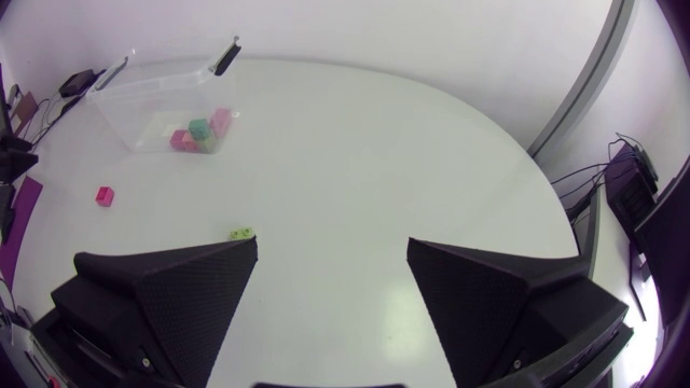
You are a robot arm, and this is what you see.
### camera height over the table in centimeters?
It's 32.1 cm up.

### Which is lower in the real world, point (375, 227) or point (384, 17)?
Point (375, 227) is lower.

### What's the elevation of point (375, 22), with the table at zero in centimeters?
It's 14.4 cm up.

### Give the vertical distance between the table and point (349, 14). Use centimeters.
It's 15.5 cm up.

